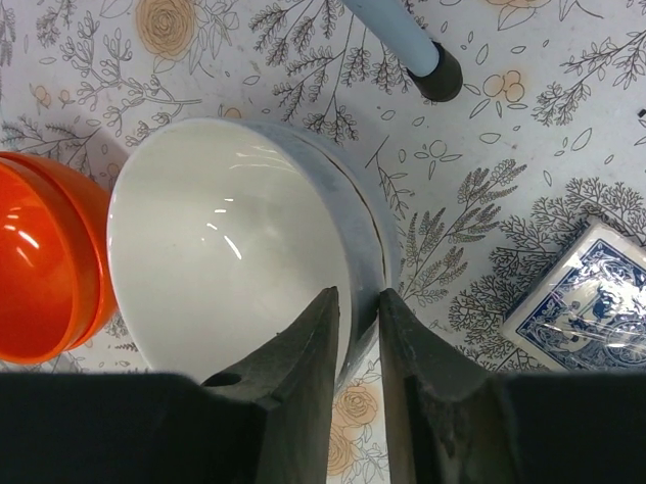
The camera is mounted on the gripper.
Which way to the white bowl at (242, 229) from the tool tip, left or right? Reply in plain English.
Left, no doubt.
In a straight line, how far is the orange-red bowl at (7, 249) from the fingertips? Reply in plain English.
Estimated at 0.235 metres.
How much farther forward along the approach axis is the white bowl at (242, 229) than the fingertips? Reply in plain English.
0.056 metres from the fingertips.
